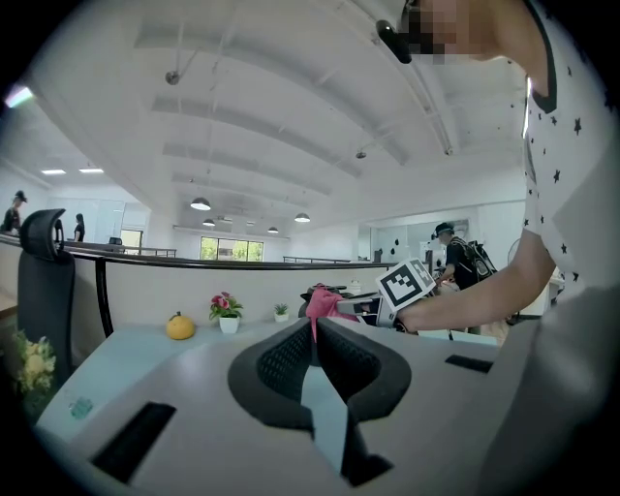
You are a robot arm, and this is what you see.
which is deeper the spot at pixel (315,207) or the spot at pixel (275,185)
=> the spot at pixel (315,207)
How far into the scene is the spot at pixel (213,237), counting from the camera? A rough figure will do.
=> 5.2 metres from the camera.
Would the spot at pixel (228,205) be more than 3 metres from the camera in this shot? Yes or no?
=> yes
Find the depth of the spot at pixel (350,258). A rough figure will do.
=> It's roughly 4.7 metres from the lens.
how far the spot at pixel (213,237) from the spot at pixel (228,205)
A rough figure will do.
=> I get 1.4 metres.
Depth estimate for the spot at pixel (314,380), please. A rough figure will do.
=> The spot at pixel (314,380) sits about 0.3 metres away.
